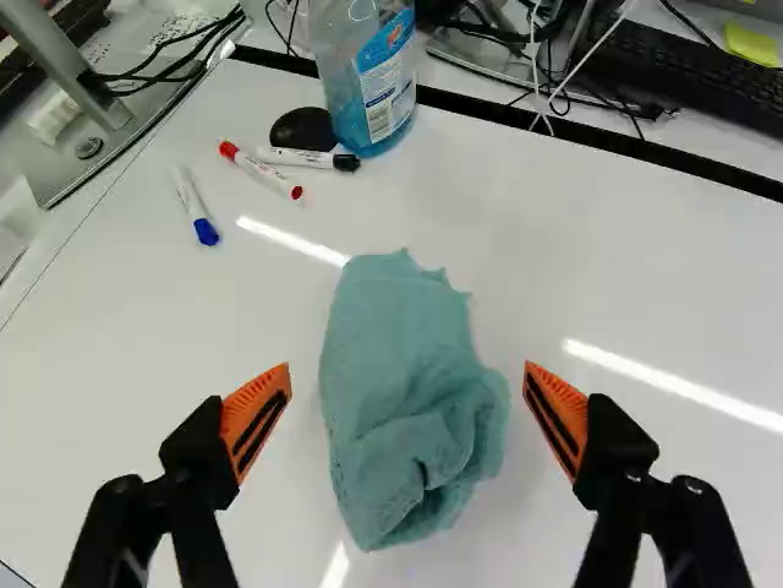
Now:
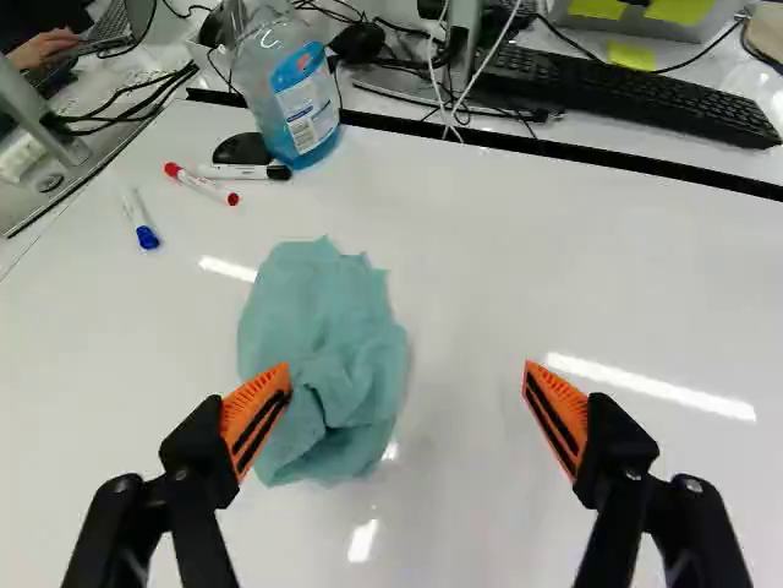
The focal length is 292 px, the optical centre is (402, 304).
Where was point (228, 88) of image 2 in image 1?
[286, 49]
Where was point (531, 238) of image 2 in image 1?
[632, 267]
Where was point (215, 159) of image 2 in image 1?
[274, 140]
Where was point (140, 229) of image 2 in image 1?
[198, 223]
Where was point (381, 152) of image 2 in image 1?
[460, 143]
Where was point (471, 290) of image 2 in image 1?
[563, 326]
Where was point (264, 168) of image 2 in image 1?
[331, 156]
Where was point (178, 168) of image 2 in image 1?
[234, 149]
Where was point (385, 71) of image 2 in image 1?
[469, 39]
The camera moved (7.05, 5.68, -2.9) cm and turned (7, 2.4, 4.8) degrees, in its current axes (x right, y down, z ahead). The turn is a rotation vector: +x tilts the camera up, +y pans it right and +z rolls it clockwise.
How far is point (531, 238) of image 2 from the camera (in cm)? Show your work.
In image 1: (632, 267)
Lens distortion: small
With the camera's turn undone = (632, 267) rotated by (-7, -2.4, -4.8) degrees = (608, 286)
Shift in x = 608 − 531 = 77 px
Pixels from centre = 608 − 402 = 206 px
Depth = (focal length × move right − pixels from centre × move ahead) / shift = (292 × 7.05 − 206 × (-2.9)) / 77 = (2058.6 − (-597.4)) / 77 = 2656 / 77 = 34.5 cm
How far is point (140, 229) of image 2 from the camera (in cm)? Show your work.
In image 1: (198, 223)
Lens distortion: small
With the camera's turn undone = (198, 223) rotated by (-7, -2.4, -4.8) degrees = (180, 276)
Shift in y = 276 − 229 = 47 px
Pixels from centre = 276 − 304 = -28 px
Depth = (focal length × move down − pixels from centre × move ahead) / shift = (292 × 5.68 − (-28) × (-2.9)) / 47 = (1658.56 − 81.2) / 47 = 1577.36 / 47 = 33.6 cm
